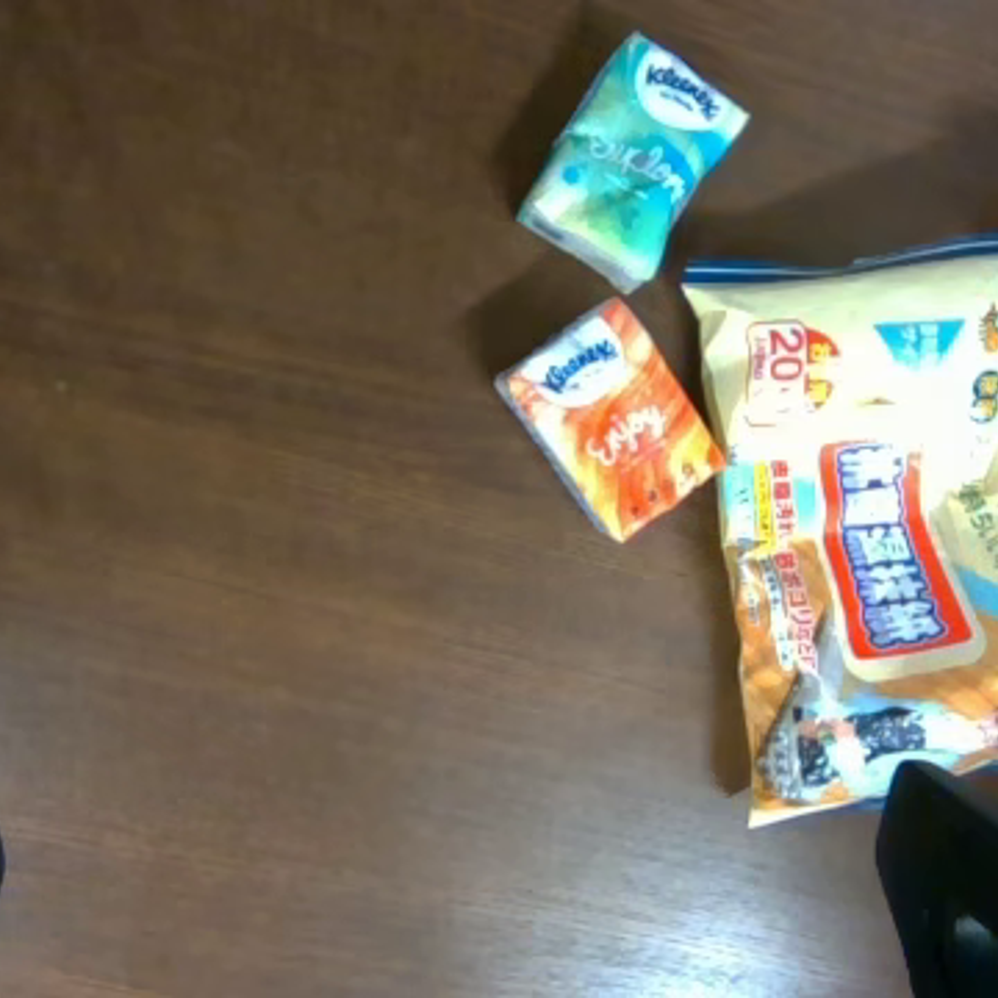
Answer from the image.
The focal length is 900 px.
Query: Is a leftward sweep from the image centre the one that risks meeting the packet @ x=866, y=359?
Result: no
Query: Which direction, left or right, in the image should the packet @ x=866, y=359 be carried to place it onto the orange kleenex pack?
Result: left
